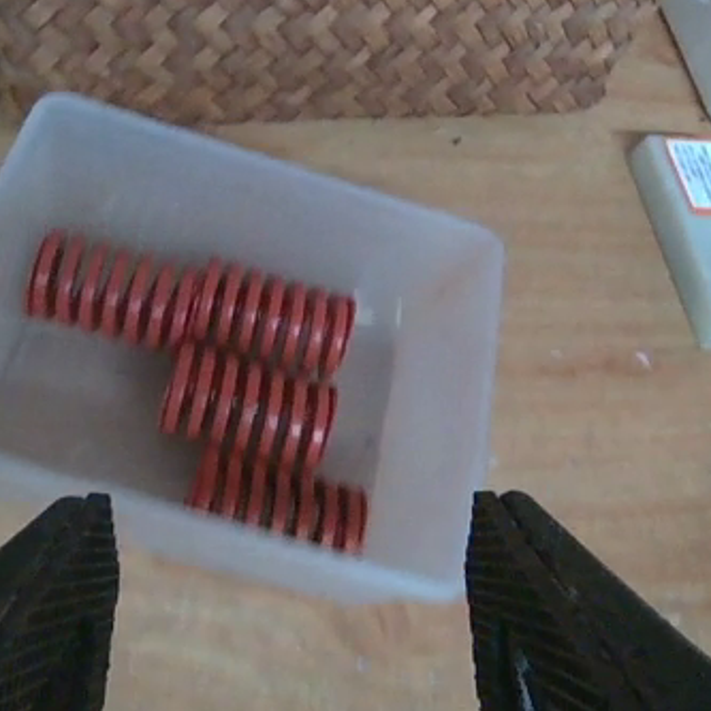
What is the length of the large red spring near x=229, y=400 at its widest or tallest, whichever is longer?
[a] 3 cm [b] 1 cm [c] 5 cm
c
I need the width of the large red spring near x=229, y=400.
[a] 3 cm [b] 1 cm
a
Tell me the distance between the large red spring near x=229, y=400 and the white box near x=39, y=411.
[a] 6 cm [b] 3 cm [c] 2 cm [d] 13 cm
a
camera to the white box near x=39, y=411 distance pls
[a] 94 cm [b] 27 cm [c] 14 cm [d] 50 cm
b
